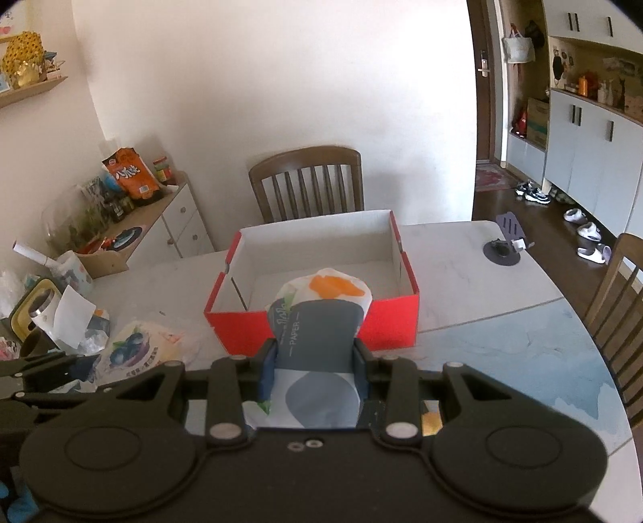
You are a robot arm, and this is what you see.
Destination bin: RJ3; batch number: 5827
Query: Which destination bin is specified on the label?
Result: Bin RJ3
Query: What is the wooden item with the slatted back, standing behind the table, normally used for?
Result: It is normally used for sitting on.
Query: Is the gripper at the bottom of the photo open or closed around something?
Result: The gripper is closed around a packet.
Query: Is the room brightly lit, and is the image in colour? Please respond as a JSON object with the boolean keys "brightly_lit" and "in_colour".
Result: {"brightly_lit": true, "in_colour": true}
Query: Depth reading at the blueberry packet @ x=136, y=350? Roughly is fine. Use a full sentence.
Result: As far as I can tell, the blueberry packet @ x=136, y=350 is 48 cm from the camera.
